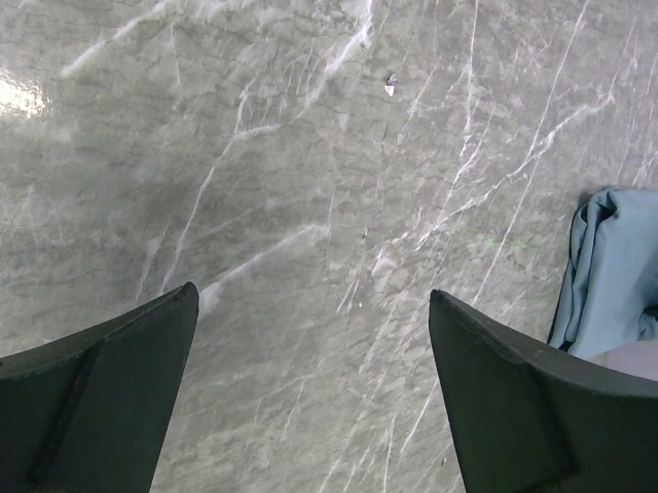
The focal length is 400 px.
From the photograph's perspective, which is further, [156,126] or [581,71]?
[581,71]

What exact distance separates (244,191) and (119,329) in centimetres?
14.7

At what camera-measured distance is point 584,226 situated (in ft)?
1.58

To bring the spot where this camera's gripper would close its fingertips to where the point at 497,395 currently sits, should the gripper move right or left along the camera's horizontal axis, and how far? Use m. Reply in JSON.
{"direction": "right", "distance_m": 0.044}

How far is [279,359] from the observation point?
0.910 feet

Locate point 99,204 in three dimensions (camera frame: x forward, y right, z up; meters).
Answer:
(0.195, -0.111, 0.022)

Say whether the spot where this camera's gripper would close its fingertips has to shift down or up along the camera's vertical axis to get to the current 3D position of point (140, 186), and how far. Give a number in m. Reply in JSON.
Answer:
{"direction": "up", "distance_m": 0.050}

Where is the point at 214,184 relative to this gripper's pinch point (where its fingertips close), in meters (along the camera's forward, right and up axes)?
(0.076, -0.058, 0.054)

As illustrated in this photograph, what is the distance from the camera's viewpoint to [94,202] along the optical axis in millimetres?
193

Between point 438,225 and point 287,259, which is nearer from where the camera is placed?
point 287,259

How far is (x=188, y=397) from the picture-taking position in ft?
0.80

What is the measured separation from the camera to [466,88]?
1.078 feet

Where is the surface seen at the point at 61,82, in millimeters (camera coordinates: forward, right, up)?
(176, -118, 74)

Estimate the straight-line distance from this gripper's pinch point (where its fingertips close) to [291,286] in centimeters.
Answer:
12.2

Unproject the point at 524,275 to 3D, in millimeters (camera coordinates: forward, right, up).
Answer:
(449, 221, -30)

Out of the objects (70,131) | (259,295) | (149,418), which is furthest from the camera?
(259,295)

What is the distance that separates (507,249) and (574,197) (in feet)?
0.46

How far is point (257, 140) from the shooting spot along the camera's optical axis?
23.5cm

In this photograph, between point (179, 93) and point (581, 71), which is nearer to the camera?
point (179, 93)

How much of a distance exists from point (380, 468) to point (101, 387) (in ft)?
1.14

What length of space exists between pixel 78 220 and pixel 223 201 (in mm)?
73

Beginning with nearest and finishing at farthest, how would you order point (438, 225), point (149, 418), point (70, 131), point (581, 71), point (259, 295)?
point (149, 418) → point (70, 131) → point (259, 295) → point (438, 225) → point (581, 71)

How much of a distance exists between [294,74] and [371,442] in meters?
0.30

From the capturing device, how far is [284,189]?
0.826 ft

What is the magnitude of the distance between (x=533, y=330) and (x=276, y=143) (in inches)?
16.12

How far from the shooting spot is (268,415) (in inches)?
11.12

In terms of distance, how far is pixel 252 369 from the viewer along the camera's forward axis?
0.872ft
